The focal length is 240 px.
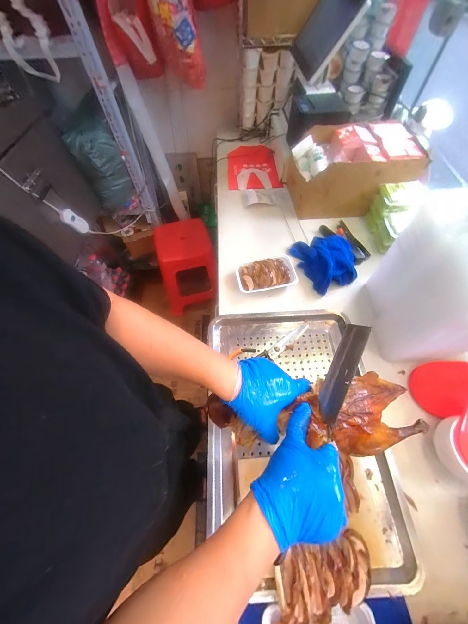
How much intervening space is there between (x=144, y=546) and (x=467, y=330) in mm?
600

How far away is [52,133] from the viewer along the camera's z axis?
40.04 inches

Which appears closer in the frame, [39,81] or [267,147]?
[267,147]

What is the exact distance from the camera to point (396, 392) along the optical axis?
34.9 centimetres

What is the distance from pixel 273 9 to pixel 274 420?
1.09 m

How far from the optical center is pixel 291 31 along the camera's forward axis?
76.2 centimetres

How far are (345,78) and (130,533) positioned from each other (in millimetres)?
1238

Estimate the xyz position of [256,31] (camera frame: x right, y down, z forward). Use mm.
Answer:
(73, -893, 760)

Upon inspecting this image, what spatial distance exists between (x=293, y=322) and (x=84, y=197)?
3.948 feet

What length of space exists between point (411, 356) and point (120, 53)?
188.3 centimetres

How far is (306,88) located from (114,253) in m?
1.21

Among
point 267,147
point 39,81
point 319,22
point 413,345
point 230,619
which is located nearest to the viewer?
point 230,619

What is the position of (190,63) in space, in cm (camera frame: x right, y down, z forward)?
(-16.4, -94.0, 90.3)

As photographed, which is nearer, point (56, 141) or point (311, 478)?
point (311, 478)

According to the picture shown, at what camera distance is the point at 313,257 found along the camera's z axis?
0.69 meters

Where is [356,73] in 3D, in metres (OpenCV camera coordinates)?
(0.392, -0.762, 0.764)

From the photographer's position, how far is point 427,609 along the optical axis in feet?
1.23

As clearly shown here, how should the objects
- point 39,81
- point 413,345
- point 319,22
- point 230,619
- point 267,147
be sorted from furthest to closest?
point 39,81 → point 267,147 → point 319,22 → point 413,345 → point 230,619

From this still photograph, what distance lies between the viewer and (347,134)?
70.7cm

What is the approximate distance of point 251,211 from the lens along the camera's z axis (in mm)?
871

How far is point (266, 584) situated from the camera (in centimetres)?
36.4

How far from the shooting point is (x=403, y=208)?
662 millimetres

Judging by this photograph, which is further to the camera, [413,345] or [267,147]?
[267,147]
